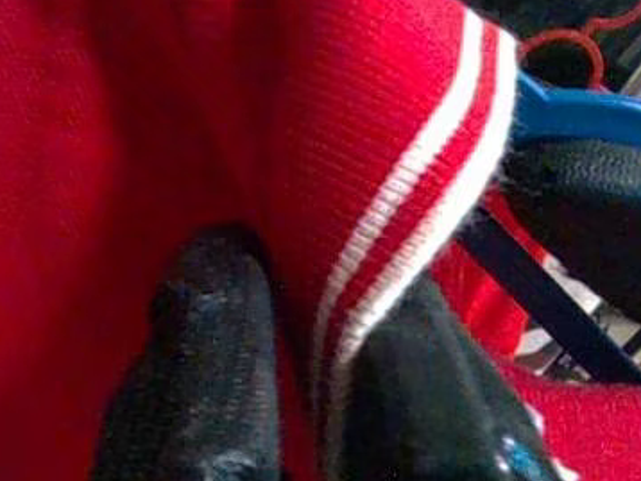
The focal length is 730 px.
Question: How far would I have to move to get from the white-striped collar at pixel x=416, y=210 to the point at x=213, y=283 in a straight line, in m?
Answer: ~0.021 m

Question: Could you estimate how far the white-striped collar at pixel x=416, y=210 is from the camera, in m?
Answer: ~0.071 m

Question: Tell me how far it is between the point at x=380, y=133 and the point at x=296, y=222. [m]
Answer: ~0.012 m

